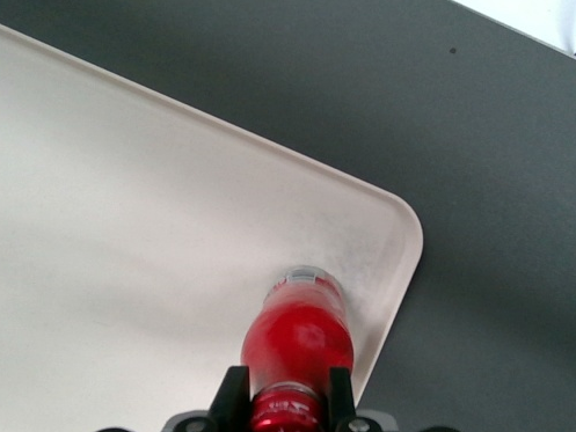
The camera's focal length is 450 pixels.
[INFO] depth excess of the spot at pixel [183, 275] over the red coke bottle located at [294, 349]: 15.2 cm
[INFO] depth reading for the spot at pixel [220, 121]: 31.4 cm
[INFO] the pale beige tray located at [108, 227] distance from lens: 31.2 cm
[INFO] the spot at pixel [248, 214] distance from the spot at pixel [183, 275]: 6.1 cm
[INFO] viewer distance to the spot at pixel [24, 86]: 31.9 cm
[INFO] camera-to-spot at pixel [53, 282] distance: 31.0 cm
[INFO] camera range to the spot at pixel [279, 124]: 31.7 cm
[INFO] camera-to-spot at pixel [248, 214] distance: 31.2 cm
